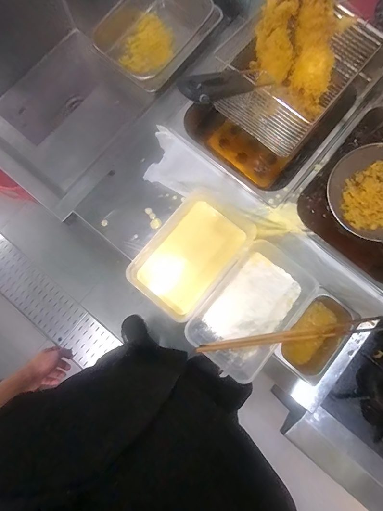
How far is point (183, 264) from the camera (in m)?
0.581
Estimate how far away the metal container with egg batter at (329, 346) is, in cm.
58.9
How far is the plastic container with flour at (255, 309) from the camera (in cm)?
60.3
